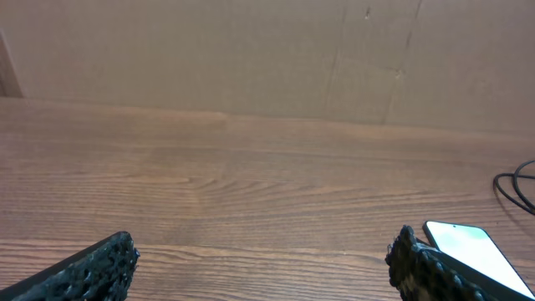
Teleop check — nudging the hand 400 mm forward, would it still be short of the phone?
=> No
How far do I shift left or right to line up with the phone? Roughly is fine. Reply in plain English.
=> Best guess: 235 mm right.
